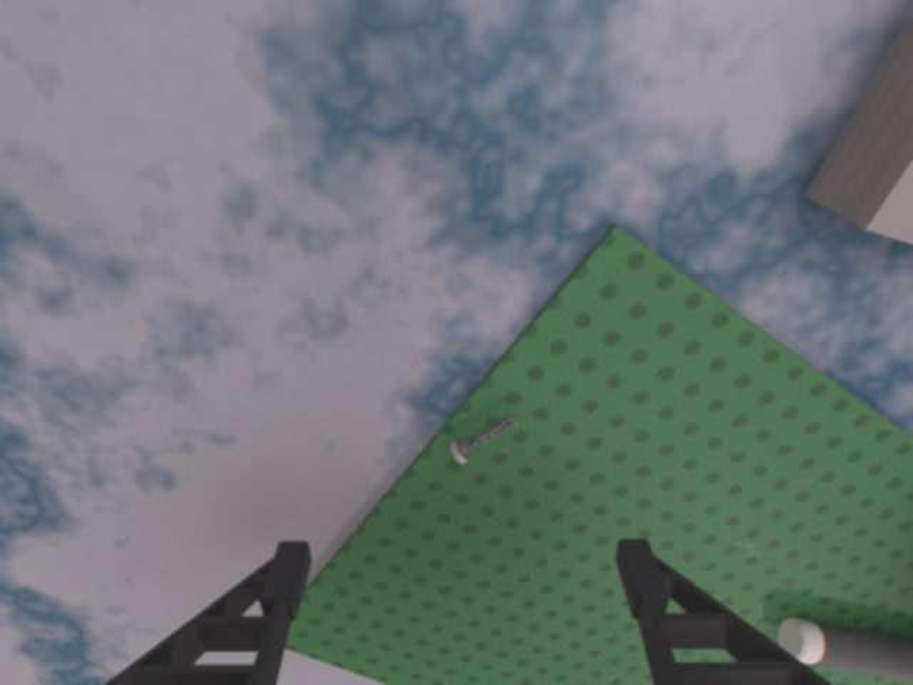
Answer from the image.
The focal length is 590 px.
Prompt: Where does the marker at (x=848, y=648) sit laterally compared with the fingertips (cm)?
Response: That's 14.7 cm right.

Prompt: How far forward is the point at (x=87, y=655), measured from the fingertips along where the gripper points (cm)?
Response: 4.6 cm in the pointing direction.

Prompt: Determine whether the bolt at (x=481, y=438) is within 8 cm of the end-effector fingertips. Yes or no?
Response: yes

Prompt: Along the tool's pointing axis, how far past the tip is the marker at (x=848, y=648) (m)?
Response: 0.036 m forward.

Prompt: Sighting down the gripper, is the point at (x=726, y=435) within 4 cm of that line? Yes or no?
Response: no

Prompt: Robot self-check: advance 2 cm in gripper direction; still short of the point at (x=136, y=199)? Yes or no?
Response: yes

